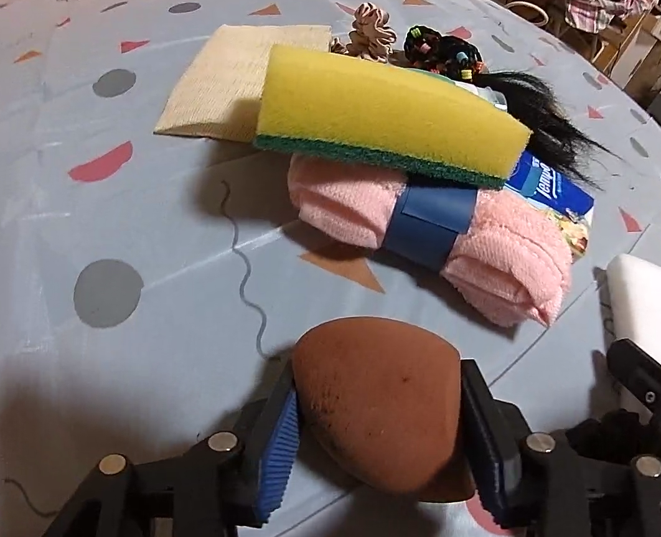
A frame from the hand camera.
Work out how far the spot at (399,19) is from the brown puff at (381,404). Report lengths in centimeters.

around 34.7 centimetres

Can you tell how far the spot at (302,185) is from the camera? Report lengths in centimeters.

around 14.4 centimetres

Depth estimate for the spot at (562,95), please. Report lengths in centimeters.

around 30.5 centimetres

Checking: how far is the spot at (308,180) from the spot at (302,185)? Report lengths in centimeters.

around 0.3 centimetres

